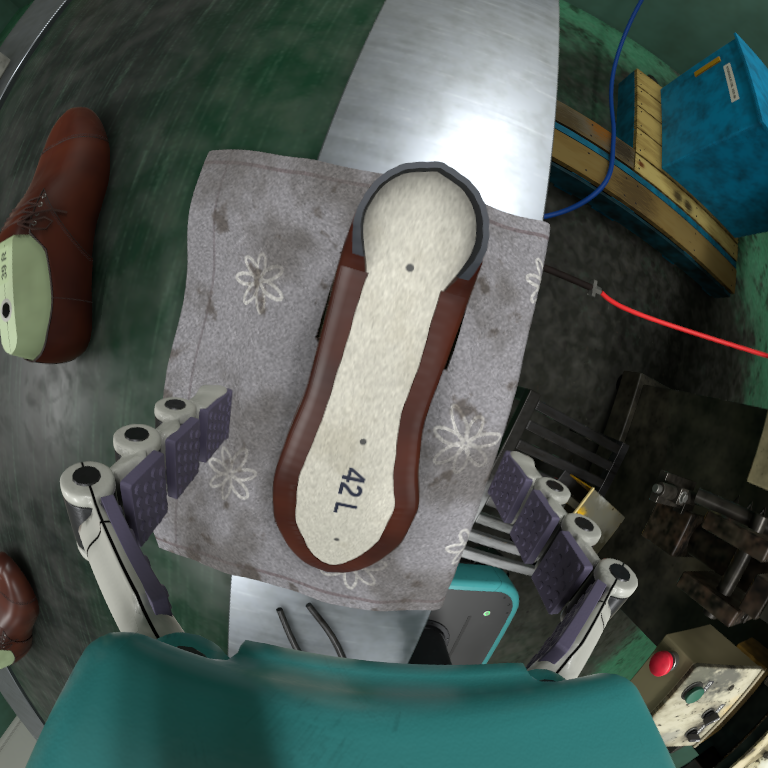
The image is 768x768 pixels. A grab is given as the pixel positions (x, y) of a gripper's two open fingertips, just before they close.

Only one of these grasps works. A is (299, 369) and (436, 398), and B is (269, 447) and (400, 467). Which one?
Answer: A

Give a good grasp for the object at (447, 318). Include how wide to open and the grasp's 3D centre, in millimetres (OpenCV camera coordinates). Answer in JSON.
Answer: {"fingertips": [[285, 413], [424, 437]], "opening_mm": 90, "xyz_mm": [-18, 26, 228]}

